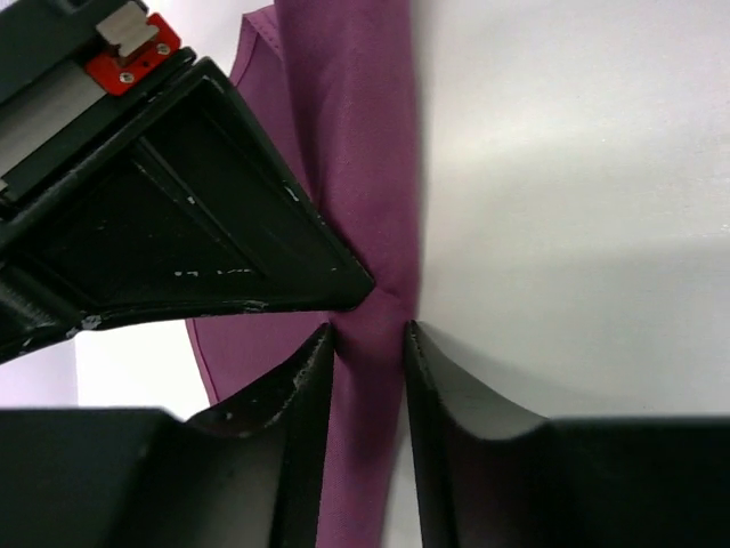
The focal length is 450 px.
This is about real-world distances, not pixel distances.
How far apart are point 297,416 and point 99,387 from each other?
1.461 feet

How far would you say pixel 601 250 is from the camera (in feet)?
0.36

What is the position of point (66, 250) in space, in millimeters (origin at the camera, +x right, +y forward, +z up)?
(-65, 94, 5)

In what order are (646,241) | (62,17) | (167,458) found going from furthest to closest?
(646,241)
(62,17)
(167,458)

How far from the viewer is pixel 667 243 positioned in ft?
0.33

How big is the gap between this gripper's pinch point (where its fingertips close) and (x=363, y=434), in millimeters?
39

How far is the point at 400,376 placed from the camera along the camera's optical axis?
0.497 ft

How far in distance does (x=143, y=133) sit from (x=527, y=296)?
0.10 meters

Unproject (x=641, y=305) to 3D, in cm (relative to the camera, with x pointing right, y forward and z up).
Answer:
(6.3, 10.4, -0.7)

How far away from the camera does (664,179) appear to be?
9.9cm

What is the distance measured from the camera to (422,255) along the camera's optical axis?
14.8cm

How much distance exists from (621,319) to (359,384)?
85mm

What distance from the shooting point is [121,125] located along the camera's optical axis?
0.295 ft

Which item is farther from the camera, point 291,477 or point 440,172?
point 440,172

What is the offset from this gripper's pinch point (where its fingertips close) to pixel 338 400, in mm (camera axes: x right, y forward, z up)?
(-10, 13, -27)

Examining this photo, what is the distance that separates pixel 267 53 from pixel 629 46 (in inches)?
5.67

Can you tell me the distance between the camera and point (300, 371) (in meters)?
0.10

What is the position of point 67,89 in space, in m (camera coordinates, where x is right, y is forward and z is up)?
(-0.057, 0.083, 0.035)

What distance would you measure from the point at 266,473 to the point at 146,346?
31.7 centimetres

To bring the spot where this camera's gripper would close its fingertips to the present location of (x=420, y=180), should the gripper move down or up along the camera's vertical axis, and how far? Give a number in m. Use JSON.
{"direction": "up", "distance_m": 0.050}

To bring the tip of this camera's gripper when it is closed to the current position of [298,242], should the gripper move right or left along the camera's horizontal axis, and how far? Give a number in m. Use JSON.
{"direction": "left", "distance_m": 0.019}

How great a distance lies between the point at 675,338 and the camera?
99mm

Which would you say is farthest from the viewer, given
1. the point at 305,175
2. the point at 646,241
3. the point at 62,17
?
the point at 305,175

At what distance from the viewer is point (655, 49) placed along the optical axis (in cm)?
9.9

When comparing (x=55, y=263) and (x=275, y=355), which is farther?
(x=275, y=355)

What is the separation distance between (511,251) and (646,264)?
3.4cm

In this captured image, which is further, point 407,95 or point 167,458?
point 407,95
